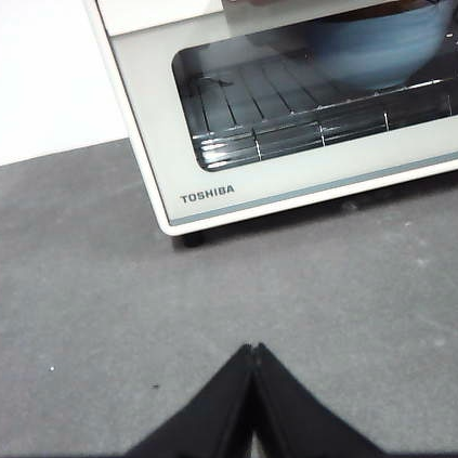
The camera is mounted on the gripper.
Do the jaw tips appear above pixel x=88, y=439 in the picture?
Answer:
Yes
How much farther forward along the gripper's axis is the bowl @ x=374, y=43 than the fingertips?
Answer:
25.4 cm
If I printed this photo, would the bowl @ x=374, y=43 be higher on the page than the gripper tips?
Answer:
Yes
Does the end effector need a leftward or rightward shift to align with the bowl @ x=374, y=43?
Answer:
Right
